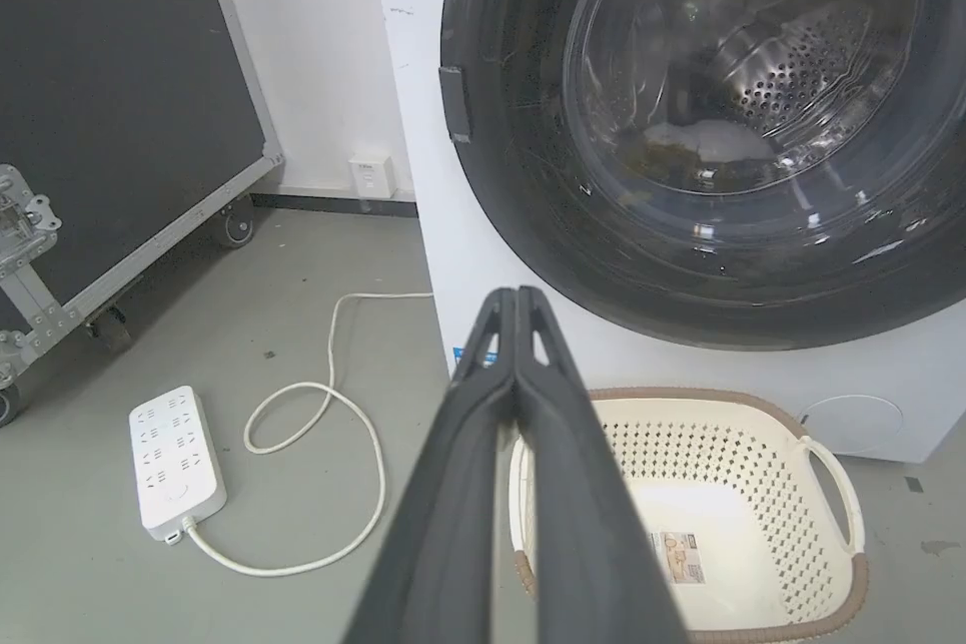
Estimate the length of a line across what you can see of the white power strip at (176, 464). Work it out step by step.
Actual span ≈ 10.3 cm
Edge pixels: (136, 476), (214, 454)
Span in the image = √((214 − 136)² + (476 − 454)²) = 81 px
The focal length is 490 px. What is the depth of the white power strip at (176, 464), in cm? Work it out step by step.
Distance from the camera = focal length × actual span ÷ span in the image = 490 × 10.3 ÷ 81 = 62.3 cm
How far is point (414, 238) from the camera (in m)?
1.15
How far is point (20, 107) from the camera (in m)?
0.64
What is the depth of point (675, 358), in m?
0.56
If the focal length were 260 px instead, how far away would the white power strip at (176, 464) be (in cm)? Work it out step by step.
Distance from the camera = focal length × actual span ÷ span in the image = 260 × 10.3 ÷ 81 = 33.1 cm
